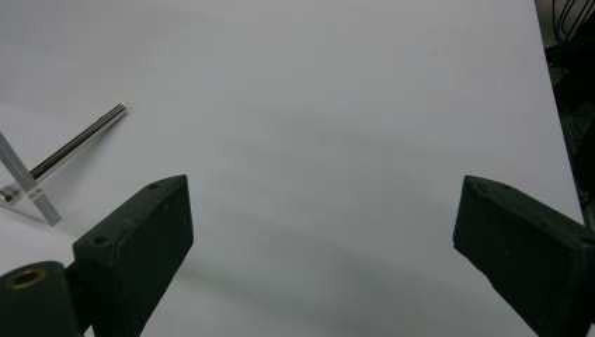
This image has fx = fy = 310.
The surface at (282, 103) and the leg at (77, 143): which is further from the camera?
The surface at (282, 103) is further.
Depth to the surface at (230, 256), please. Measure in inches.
5.2 in, roughly.
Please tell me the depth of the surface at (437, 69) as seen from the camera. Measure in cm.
It's about 21.3 cm away.
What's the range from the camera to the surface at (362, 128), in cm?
It's roughly 17.8 cm from the lens.
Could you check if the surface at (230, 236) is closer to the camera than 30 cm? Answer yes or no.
yes
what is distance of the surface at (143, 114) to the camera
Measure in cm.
I'd estimate 17.1 cm.
